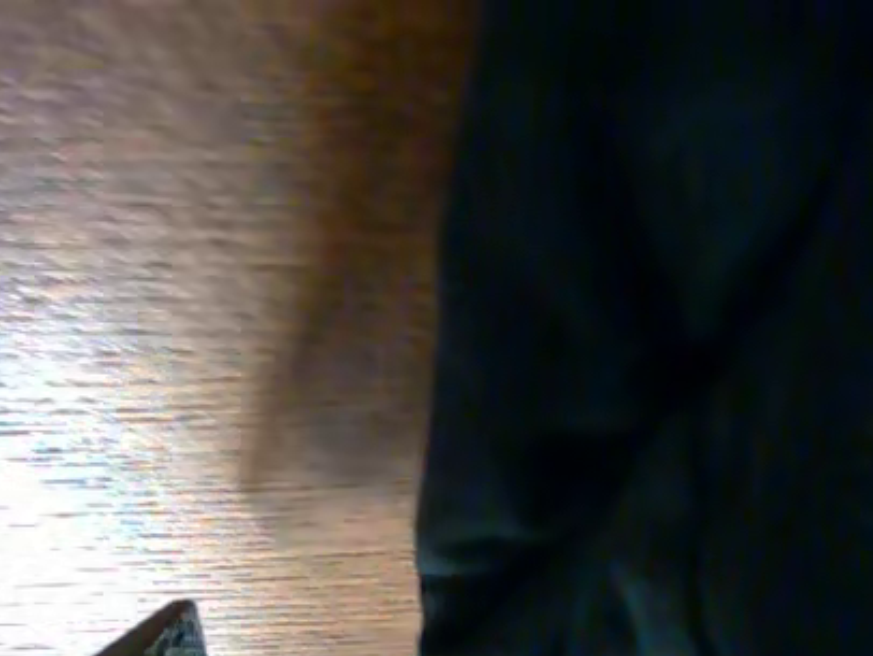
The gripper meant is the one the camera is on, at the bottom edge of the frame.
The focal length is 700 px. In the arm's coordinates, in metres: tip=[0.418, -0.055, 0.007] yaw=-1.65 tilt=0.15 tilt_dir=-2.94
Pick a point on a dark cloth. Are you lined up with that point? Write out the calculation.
Dark cloth: pixel (654, 269)
Where the gripper would land: (442, 635)
Offset right in the picture ≈ 0.020 m
Offset up in the picture ≈ 0.054 m
Picture right, in the arm's axes = (cos(yaw), sin(yaw)) = (cos(-1.65), sin(-1.65)) = (-0.079, -0.997)
Picture up, in the arm's axes = (-sin(yaw), cos(yaw)) = (0.997, -0.079)
Move = offset right × picture right + offset up × picture up = 0.020 × (-0.079, -0.997) + 0.054 × (0.997, -0.079) = (0.052, -0.024) m
Target = tip + move = (0.418, -0.055) + (0.052, -0.024) = (0.470, -0.079) m
Length of the move = √(0.052² + (-0.024)²) = 0.057 m
Lined up (within 0.02 m)? 0.057 ≥ 0.02, so no
